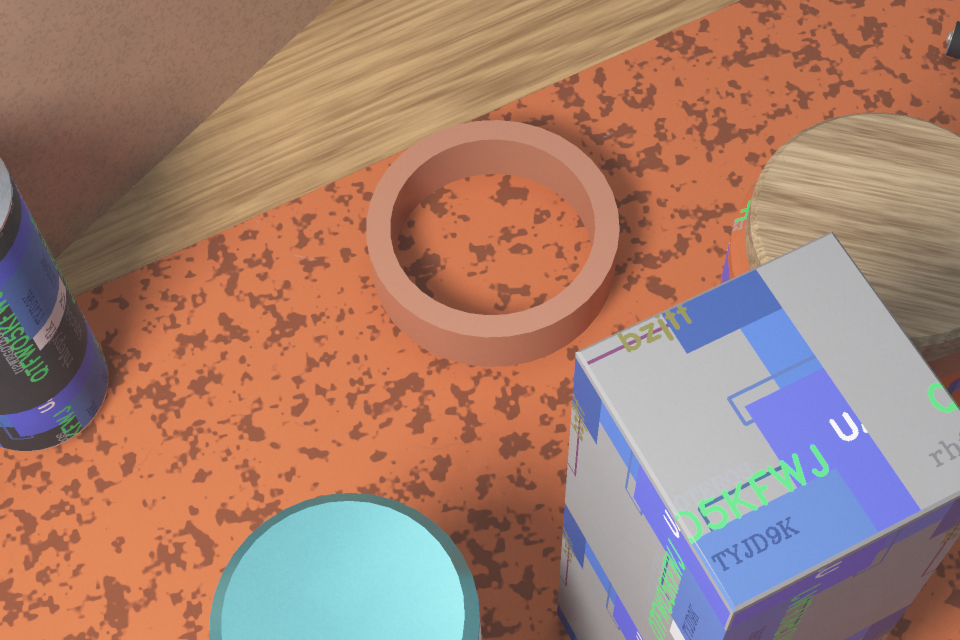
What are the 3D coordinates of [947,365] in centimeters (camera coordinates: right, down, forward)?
(13.5, 1.3, 45.6)

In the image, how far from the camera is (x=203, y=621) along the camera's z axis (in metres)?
0.540

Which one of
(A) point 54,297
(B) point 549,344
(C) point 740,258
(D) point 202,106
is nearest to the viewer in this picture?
(C) point 740,258

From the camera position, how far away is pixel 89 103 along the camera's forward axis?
1.864 feet

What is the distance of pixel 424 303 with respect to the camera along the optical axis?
56.9cm

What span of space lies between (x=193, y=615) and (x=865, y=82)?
13.27 inches

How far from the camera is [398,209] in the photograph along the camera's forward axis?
1.961 feet

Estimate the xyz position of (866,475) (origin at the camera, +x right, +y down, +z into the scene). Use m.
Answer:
(0.085, 0.034, 0.345)

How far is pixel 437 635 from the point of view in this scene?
423 mm

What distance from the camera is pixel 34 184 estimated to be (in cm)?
57.0

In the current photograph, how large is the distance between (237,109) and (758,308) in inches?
12.97

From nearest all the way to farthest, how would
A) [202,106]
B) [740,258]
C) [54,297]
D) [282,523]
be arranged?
[282,523], [740,258], [54,297], [202,106]

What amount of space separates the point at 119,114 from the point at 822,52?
0.283m

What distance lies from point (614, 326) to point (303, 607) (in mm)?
204

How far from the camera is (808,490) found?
13.53 inches

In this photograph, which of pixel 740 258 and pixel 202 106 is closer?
pixel 740 258

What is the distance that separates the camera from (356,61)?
0.649 m

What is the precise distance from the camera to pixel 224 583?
0.433 metres

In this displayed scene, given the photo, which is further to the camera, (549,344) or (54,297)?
(549,344)

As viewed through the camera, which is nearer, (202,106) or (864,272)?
(864,272)

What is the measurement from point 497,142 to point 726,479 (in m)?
0.281

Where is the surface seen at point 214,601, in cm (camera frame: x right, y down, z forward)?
(-7.3, 7.7, 43.2)
